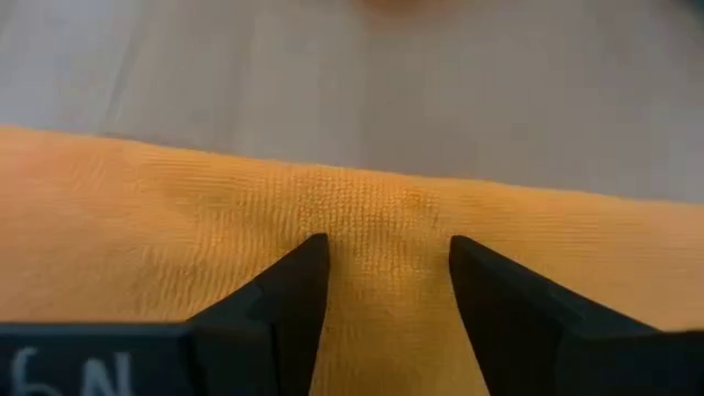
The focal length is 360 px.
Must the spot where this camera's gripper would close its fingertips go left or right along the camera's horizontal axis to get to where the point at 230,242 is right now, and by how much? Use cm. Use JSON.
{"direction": "left", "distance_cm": 4.8}

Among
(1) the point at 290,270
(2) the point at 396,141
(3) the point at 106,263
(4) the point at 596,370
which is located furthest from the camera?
(2) the point at 396,141

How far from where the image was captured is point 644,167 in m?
0.15

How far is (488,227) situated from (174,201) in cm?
10.0

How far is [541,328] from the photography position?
2.52 inches

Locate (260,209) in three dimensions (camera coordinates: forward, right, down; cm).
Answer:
(11.2, -2.9, 0.4)

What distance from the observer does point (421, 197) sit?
0.12 metres

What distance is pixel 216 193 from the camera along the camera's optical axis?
4.43 inches

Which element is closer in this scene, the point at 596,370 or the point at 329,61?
the point at 596,370

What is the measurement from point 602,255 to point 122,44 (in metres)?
0.20

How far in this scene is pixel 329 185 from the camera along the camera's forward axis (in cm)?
11.4

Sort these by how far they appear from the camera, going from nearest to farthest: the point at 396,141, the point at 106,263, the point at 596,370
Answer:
the point at 596,370 → the point at 106,263 → the point at 396,141

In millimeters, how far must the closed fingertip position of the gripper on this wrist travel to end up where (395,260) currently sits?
3

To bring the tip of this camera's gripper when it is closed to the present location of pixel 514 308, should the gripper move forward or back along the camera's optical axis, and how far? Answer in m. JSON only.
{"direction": "back", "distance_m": 0.042}

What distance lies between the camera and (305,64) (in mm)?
149

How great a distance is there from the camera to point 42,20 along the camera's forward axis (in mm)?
145

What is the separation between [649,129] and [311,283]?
0.16m

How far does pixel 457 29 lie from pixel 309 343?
0.15 metres

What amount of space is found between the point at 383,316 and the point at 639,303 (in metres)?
0.08

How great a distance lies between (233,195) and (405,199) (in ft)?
0.18

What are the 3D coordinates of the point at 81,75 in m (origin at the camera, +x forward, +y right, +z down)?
(0.138, -0.105, -0.048)

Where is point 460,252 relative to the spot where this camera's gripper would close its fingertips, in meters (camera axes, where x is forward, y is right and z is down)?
(-0.010, 0.019, -0.003)

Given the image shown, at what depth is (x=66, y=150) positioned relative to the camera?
4.52 inches

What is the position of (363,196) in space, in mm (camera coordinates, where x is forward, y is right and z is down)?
(113, 3, -1)

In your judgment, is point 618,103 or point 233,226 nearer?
point 233,226

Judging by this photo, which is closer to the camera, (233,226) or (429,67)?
(233,226)

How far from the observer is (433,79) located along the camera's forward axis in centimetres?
15.3
